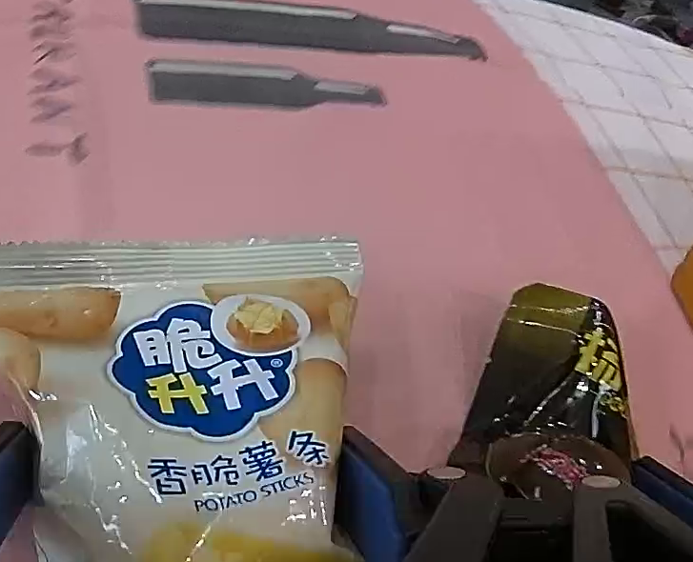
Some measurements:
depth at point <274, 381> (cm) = 13
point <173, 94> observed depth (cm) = 25
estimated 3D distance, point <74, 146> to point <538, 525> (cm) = 19
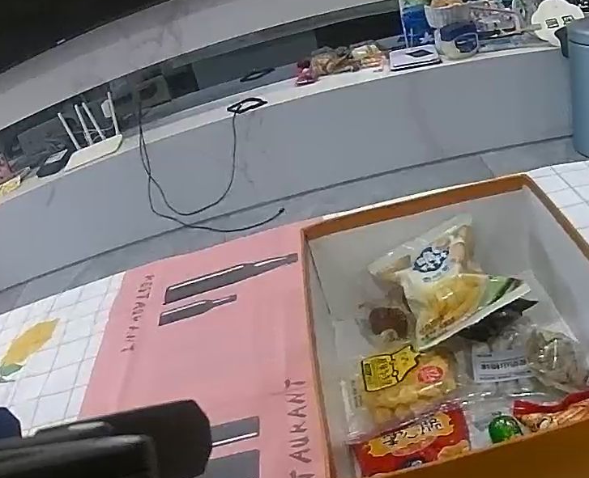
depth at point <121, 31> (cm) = 185
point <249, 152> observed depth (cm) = 178
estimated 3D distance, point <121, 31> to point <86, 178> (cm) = 48
